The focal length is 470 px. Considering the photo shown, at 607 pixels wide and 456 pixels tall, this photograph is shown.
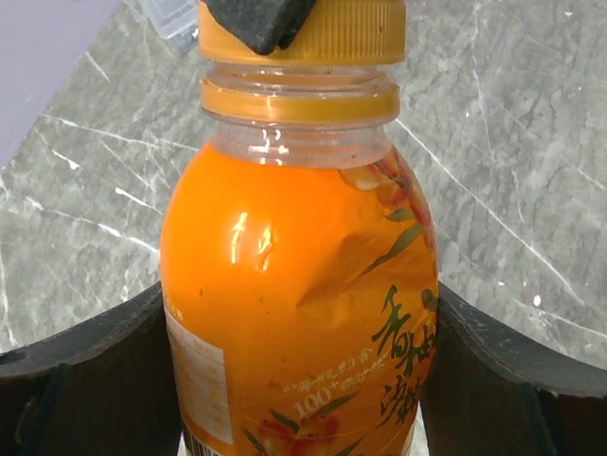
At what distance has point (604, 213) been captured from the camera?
35.1 cm

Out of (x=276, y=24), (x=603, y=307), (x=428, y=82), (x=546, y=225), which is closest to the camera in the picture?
(x=276, y=24)

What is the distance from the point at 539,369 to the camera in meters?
0.072

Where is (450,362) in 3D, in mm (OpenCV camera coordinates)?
(31, 28, 96)

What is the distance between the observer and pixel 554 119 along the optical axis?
38.4 cm

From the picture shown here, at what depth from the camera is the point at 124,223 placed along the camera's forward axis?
1.586 ft

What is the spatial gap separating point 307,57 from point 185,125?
0.447m

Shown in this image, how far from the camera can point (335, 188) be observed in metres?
0.083

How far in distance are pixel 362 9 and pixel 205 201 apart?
44mm

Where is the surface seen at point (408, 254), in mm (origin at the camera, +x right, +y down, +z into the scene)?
(21, 5, 92)

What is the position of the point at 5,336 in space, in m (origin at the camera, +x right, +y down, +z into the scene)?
(-0.301, 0.109, 0.484)

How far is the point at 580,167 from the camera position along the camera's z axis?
0.367 metres

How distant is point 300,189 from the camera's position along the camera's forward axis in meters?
0.082

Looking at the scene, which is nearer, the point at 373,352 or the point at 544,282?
the point at 373,352

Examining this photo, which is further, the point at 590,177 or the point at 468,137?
the point at 468,137

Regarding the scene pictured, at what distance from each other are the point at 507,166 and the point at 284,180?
35.3 centimetres

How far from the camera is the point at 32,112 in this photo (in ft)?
1.835

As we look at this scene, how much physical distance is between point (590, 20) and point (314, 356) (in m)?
0.462

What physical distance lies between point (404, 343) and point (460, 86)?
0.380m

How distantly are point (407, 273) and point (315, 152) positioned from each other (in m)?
0.031

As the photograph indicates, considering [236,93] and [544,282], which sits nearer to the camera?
[236,93]

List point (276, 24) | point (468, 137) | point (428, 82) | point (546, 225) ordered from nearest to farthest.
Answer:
point (276, 24)
point (546, 225)
point (468, 137)
point (428, 82)

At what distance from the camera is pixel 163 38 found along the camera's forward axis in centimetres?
49.9
